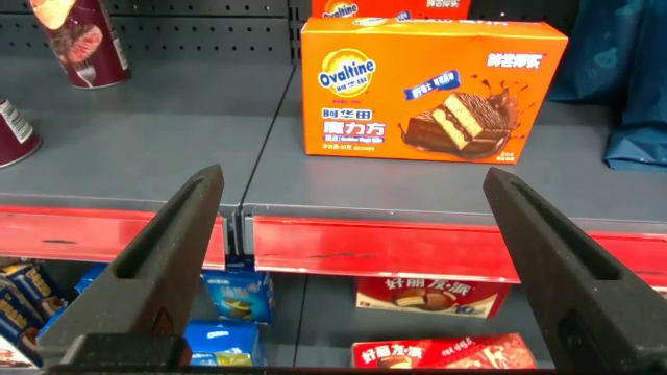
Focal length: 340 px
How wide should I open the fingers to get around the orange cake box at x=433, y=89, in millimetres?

It's about 104 mm across.

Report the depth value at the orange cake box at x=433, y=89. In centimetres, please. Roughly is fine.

25 cm or so.

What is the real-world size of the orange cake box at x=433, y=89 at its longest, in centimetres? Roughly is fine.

I'd say 17 cm.

